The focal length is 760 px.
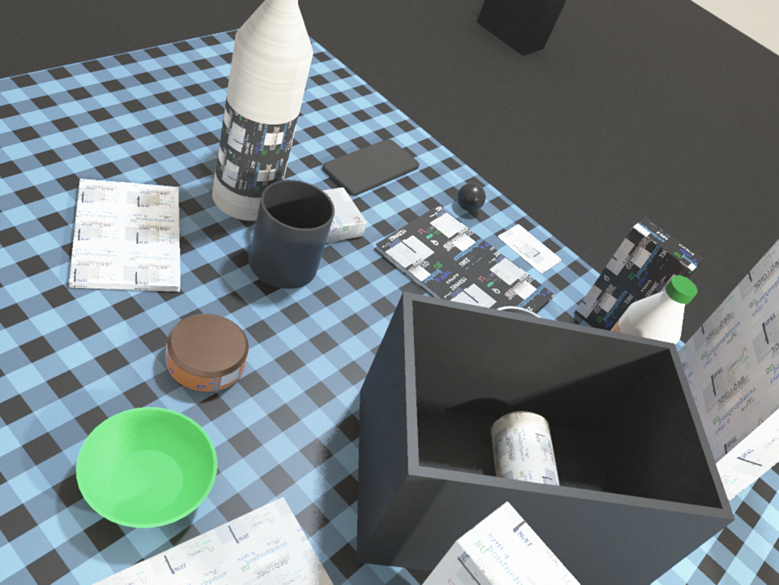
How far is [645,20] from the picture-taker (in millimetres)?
4394

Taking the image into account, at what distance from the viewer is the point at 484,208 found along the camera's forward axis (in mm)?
1158

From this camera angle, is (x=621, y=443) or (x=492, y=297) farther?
(x=492, y=297)

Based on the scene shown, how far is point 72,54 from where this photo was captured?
8.809ft

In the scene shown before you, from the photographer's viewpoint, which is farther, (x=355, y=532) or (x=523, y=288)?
(x=523, y=288)

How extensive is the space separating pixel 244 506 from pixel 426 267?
418mm

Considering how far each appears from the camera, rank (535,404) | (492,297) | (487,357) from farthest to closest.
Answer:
(492,297) > (535,404) > (487,357)

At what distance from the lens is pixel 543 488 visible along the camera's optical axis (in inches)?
24.91

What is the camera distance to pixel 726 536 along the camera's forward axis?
0.868m

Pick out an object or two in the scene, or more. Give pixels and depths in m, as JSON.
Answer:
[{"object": "bowl", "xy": [146, 467], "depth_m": 0.725}, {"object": "box", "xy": [636, 274], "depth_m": 0.963}]

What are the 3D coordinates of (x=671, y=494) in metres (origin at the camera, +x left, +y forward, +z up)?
(-0.277, 0.748, -0.198)

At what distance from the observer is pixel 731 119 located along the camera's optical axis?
150.70 inches

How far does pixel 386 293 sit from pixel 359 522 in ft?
1.062

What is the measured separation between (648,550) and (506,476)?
0.150 metres

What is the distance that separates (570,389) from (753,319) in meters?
0.233

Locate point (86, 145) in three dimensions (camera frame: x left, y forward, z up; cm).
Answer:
(40.1, 100.5, 19.4)

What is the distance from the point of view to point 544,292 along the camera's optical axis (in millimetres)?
1051

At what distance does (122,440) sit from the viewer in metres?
0.726
